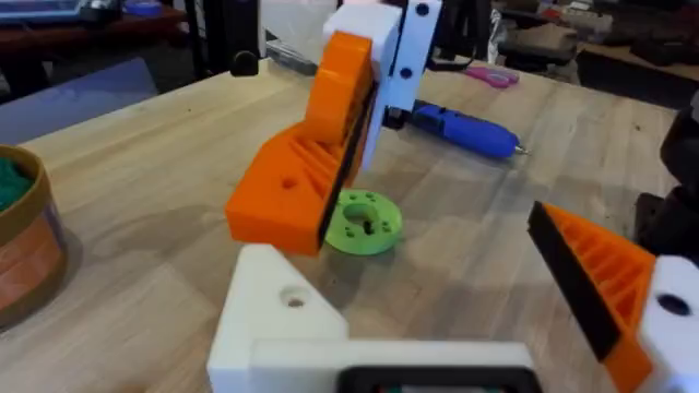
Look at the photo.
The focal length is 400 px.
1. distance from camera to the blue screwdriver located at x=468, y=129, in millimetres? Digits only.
565
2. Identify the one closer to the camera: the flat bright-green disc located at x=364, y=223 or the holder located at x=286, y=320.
holder
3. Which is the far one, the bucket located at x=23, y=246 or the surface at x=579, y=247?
bucket located at x=23, y=246
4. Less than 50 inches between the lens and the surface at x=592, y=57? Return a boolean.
False
